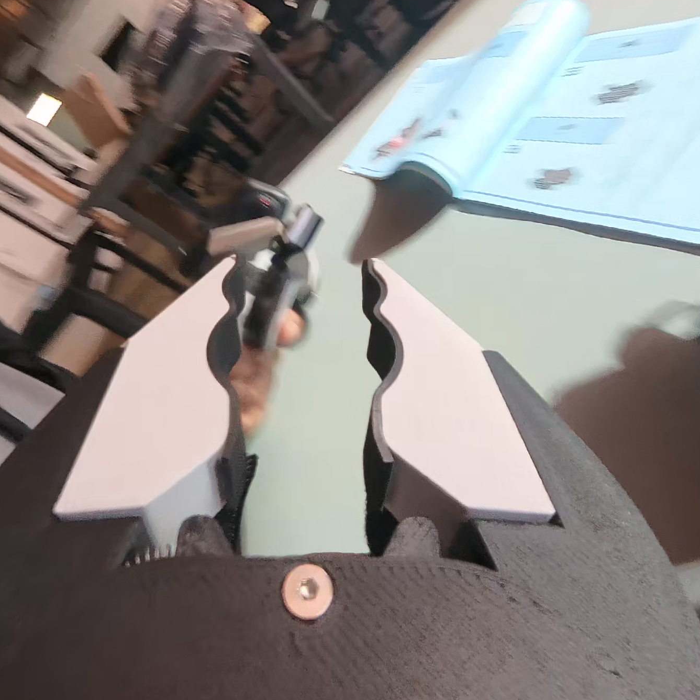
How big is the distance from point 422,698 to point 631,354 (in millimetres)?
166

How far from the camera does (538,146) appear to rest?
25.0cm

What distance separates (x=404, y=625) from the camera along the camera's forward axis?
2.08 inches

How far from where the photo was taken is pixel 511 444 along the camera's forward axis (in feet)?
0.261

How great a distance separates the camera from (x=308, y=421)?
277mm

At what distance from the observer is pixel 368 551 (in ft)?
0.698

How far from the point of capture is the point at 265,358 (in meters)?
0.265

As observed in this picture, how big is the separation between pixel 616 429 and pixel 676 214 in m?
0.096

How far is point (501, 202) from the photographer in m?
0.249

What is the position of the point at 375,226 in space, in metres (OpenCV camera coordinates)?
(0.017, -0.099, 0.325)

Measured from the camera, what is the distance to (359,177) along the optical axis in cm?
37.6

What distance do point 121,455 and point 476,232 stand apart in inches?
9.28

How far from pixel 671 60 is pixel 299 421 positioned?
0.286 metres

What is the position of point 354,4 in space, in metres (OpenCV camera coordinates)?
(0.028, -2.947, 3.273)

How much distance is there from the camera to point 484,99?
0.833 feet

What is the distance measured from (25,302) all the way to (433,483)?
5.249 meters

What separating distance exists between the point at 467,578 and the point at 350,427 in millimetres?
197

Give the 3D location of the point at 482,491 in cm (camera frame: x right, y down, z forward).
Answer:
(2.0, 2.1, 7.2)
